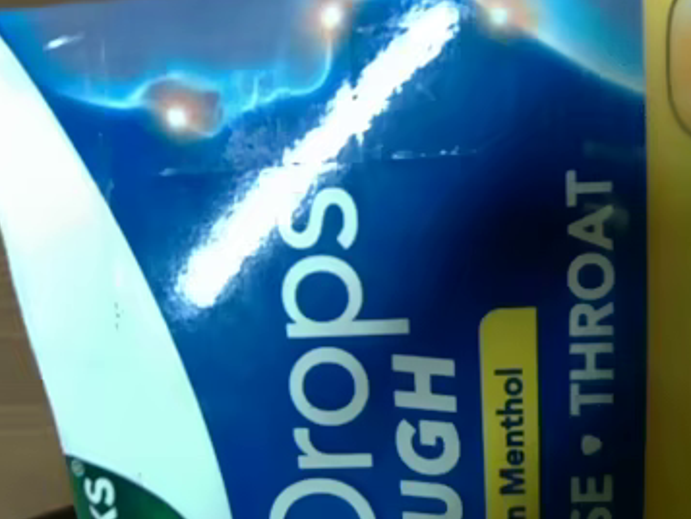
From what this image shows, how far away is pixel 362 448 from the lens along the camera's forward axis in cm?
6.3

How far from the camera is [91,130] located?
2.51 inches

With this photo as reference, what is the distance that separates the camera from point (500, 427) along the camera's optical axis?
0.197 feet

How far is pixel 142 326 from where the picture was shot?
6.5cm

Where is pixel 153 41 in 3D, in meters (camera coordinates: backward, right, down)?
(-0.062, -0.018, -0.021)

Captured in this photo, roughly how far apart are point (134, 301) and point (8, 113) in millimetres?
22

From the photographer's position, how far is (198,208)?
62 millimetres

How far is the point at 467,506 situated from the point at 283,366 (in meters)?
0.02

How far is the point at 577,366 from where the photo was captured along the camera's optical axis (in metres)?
0.06

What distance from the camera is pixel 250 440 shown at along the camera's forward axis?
6.4 centimetres

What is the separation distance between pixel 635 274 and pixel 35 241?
59mm

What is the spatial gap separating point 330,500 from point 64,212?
39mm

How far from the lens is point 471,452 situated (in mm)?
61

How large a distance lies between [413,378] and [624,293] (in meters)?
0.02

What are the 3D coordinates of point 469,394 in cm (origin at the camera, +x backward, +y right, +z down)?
(-6.0, 1.2, 1.3)

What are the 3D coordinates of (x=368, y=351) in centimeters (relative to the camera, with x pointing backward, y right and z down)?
(-6.1, 0.2, 0.9)

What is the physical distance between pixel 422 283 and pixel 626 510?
31 millimetres

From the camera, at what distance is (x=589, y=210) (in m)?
0.06
